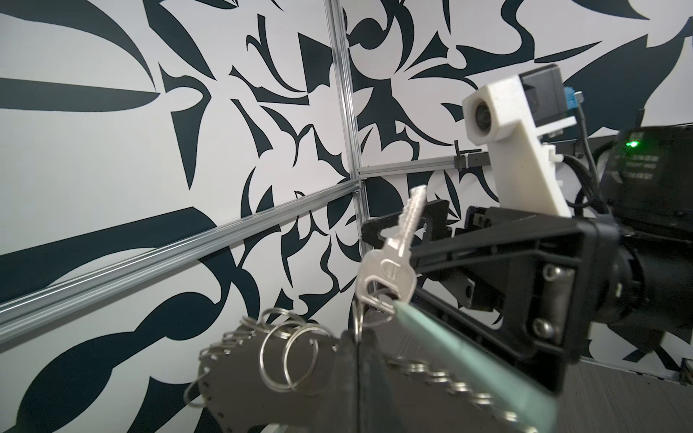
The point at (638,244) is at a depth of 15.4 cm.
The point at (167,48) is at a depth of 37.3 cm.
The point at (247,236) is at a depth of 44.9 cm.
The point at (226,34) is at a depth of 45.0 cm.
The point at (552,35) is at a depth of 50.2 cm.
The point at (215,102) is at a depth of 43.4 cm.
